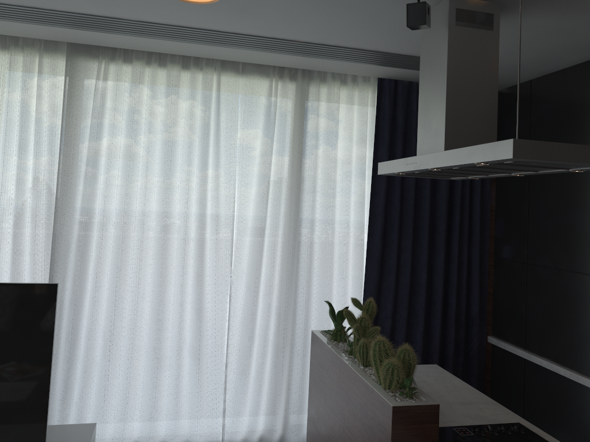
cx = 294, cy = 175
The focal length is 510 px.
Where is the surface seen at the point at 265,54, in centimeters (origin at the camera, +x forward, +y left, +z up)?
(316, 18, 75)

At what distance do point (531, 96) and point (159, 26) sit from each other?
2420 mm

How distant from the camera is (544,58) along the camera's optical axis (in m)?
2.97

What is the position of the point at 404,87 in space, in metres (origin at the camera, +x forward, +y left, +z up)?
(3.63, -0.78, 0.63)

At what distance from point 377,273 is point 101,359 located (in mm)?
1867

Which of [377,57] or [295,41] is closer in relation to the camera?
[295,41]

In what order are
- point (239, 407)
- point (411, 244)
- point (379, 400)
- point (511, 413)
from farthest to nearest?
point (411, 244) > point (239, 407) > point (511, 413) > point (379, 400)

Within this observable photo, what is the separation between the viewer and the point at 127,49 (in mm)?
3275

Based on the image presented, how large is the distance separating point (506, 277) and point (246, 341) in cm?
184

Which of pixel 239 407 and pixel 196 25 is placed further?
pixel 239 407

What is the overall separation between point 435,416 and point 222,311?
1.85 meters

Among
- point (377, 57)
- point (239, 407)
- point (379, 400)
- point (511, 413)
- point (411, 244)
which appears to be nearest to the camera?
point (379, 400)

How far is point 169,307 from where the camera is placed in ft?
10.8

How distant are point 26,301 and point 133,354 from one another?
1.47m

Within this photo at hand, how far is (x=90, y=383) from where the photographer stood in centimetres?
315

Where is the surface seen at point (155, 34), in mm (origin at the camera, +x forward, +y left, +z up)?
(2855, 780, 794)

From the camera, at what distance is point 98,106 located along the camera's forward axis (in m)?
3.17

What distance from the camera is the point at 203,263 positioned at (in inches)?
129

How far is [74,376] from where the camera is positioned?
123 inches

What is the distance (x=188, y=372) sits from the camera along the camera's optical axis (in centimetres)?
329

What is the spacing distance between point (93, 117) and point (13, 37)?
69cm

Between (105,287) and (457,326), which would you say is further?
(457,326)

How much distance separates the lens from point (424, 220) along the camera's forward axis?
3.62m
